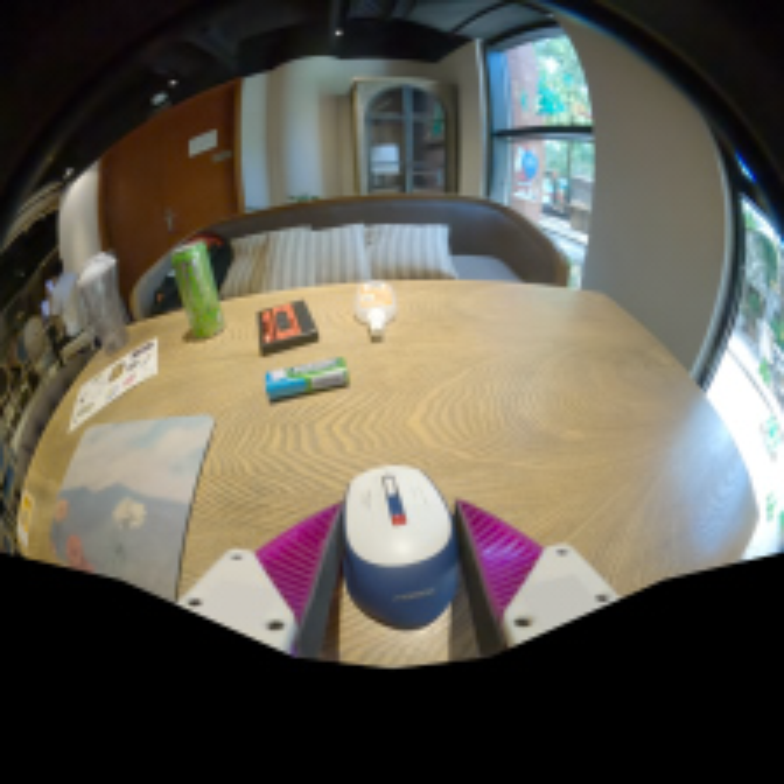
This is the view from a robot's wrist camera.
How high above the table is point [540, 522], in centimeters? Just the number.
0
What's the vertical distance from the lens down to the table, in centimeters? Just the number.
19
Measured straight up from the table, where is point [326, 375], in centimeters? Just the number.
2
